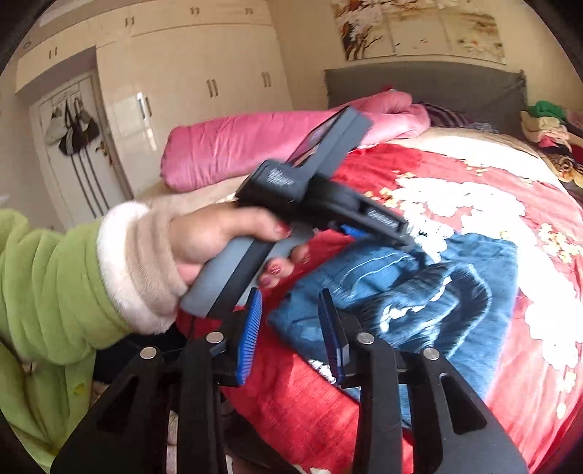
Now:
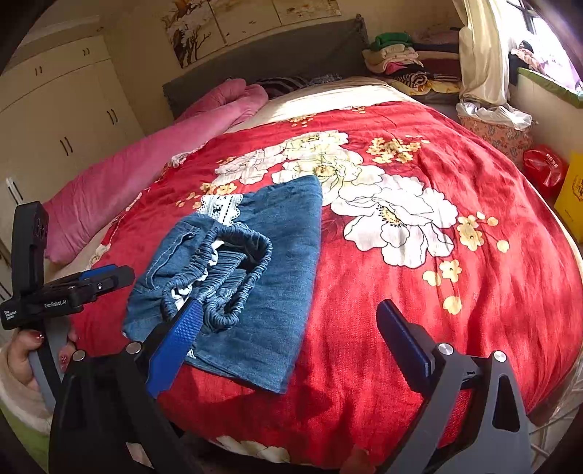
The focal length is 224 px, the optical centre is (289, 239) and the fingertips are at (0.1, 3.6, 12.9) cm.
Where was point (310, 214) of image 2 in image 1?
[513, 284]
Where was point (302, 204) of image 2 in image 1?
[508, 271]
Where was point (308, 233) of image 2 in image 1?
[509, 304]
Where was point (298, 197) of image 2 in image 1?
[505, 262]
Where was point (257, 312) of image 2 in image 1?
[454, 366]
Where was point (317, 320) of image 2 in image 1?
[492, 391]
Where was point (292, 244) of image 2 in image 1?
[496, 309]
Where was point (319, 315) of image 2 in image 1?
[494, 387]
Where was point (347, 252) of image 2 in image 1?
[524, 334]
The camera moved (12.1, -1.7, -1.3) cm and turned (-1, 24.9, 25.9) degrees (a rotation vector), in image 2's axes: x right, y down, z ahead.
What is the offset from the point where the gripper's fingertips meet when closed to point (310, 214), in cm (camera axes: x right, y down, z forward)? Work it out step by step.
In image 1: (513, 284)
Lens distortion: too large to triangulate
Estimated depth ≈ 22.4 cm
Right of the camera = (x - centre x) · depth / focal length = (310 - 289) · 22.4 / 224 = 2.1 cm
Down from the camera = (y - centre y) · depth / focal length = (214 - 239) · 22.4 / 224 = -2.5 cm
From the fingertips = (right, down, depth) - fingertips = (2.1, -2.5, 22.4) - (0.1, 3.6, 12.9) = (2.0, -6.1, 9.5) cm
Is that point where the fingertips would close? no
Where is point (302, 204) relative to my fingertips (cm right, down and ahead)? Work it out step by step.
In image 1: (508, 271)
Lens distortion: too large to triangulate
Estimated depth ≈ 23.6 cm
Right of the camera = (x - centre x) · depth / focal length = (302 - 289) · 23.6 / 224 = 1.4 cm
Down from the camera = (y - centre y) · depth / focal length = (204 - 239) · 23.6 / 224 = -3.7 cm
From the fingertips = (right, down, depth) - fingertips = (1.4, -3.7, 23.6) - (0.1, 3.6, 12.9) = (1.3, -7.3, 10.7) cm
Is that point where the fingertips would close? no
